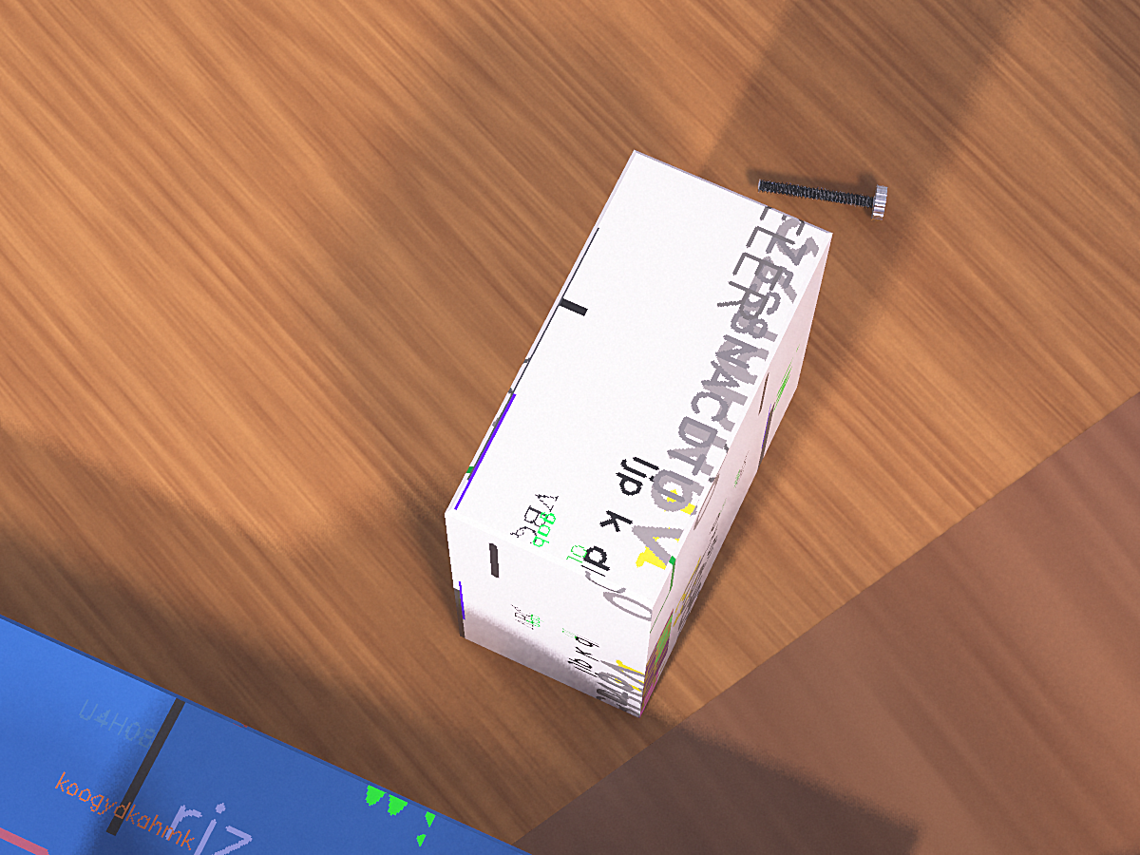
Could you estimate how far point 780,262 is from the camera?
430mm

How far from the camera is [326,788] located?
432 mm

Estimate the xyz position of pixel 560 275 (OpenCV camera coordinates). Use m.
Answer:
(-0.002, -0.030, 0.506)

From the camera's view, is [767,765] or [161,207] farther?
[161,207]

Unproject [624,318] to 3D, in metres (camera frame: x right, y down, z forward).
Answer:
(0.009, -0.018, 0.426)

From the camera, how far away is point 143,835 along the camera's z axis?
429 millimetres

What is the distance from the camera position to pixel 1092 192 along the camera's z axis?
51.4 cm

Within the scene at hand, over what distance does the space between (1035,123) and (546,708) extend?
0.16 metres

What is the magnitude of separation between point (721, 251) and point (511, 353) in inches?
3.18

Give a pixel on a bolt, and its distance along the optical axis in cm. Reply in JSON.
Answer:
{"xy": [829, 196], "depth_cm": 50.8}

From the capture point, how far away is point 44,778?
433 millimetres

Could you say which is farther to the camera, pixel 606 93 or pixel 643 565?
pixel 606 93

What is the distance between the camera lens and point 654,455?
41.7 cm

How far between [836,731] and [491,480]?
0.10 metres

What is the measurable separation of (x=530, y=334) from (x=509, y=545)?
96 millimetres

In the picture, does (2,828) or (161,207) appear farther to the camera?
(161,207)

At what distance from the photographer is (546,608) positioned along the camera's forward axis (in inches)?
17.15

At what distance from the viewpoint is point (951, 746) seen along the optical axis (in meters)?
0.47
